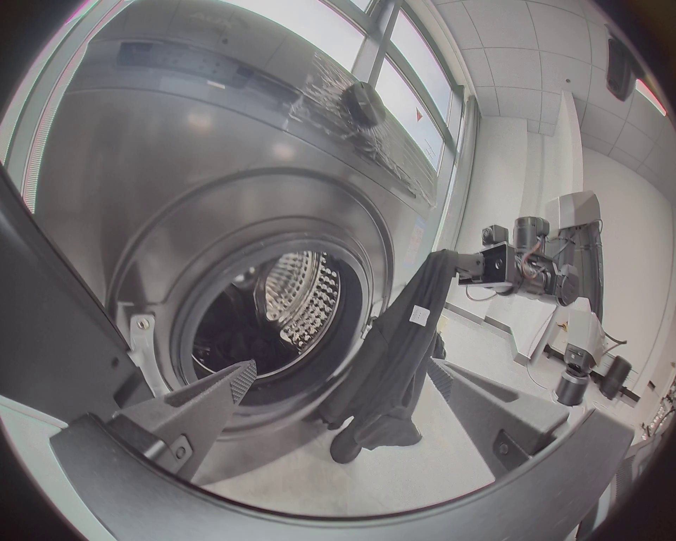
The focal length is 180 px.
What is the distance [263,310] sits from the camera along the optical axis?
51.5cm

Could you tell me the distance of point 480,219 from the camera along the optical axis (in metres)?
1.82

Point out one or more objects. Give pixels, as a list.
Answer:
- garment (395, 352)

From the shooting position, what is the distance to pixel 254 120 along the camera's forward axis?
0.375ft

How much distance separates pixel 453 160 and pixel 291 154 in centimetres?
237.3

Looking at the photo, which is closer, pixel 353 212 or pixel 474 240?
pixel 353 212

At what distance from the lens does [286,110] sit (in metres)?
0.12

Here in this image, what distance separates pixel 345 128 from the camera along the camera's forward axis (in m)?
0.17

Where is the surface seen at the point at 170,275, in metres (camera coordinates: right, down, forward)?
(-0.142, 0.005, 0.122)

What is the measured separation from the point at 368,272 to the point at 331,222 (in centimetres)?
12.4

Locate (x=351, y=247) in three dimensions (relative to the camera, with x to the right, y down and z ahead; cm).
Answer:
(2.1, -3.3, 26.3)

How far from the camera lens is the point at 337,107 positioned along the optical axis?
148 millimetres

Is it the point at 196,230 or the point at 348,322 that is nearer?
the point at 196,230

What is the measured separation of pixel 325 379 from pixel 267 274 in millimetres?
317

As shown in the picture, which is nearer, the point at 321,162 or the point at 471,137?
the point at 321,162

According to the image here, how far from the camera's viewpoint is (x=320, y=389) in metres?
0.35

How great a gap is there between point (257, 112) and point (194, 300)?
0.17 metres

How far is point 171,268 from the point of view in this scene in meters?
0.12
